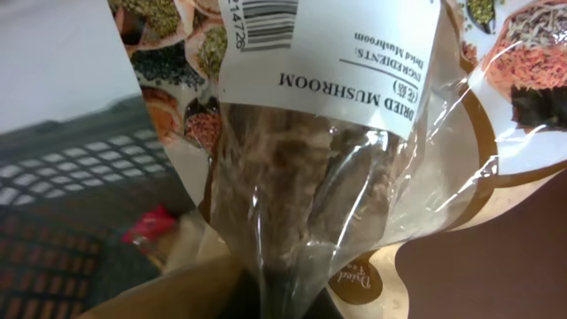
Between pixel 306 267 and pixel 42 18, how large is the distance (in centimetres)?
43.1

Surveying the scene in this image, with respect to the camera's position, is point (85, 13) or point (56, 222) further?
point (56, 222)

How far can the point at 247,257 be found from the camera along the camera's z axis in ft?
0.256

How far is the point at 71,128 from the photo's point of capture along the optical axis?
13.68 inches

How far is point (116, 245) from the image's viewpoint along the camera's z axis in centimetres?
52.7

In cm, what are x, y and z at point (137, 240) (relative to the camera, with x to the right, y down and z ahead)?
(-24.5, 14.1, 49.0)

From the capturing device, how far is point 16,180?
15.93 inches

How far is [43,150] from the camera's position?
0.365m

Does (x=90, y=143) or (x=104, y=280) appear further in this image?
(x=104, y=280)

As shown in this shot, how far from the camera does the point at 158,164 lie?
1.341 feet

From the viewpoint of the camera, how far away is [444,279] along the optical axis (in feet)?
1.289

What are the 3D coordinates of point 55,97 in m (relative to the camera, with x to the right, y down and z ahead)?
(-0.287, -0.078, 0.362)

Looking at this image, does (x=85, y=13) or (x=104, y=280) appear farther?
(x=104, y=280)

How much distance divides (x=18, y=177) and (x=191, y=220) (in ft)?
0.817

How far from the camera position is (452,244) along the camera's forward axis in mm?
411

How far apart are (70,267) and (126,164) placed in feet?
0.734

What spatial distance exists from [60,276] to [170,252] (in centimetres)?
17.3
